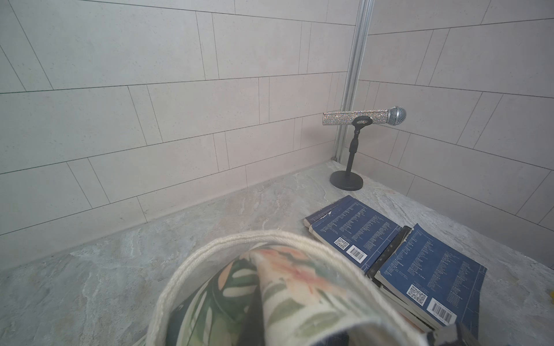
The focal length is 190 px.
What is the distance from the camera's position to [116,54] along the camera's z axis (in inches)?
15.57

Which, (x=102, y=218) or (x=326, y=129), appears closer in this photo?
(x=102, y=218)

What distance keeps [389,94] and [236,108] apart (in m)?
0.529

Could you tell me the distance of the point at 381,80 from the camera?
26.71 inches

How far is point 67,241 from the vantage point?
47.6 cm

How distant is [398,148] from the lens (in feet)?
2.245

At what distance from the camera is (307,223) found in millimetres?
506

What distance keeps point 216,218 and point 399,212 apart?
1.776ft

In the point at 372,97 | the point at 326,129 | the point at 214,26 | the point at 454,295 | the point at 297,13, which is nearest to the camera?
the point at 454,295

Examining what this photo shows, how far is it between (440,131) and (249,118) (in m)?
0.579

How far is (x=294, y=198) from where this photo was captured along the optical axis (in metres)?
0.626

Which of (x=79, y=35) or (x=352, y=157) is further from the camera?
(x=352, y=157)

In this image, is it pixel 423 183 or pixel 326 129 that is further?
pixel 326 129

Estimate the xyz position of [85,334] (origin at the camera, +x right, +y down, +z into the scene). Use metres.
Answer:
(-0.312, 0.242, 0.323)

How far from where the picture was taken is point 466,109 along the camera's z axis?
0.523 m

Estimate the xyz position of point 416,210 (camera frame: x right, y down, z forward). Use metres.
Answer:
(0.449, 0.084, 0.588)

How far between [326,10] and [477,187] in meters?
0.661

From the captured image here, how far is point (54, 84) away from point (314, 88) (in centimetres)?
67.2

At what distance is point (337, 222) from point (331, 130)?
46.5 centimetres

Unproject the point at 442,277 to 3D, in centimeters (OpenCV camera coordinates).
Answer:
(32.7, 17.1, 36.3)

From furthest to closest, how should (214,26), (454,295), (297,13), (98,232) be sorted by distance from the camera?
(297,13) > (98,232) > (214,26) > (454,295)

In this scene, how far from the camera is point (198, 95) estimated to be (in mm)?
506

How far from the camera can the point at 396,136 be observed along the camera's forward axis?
2.238ft
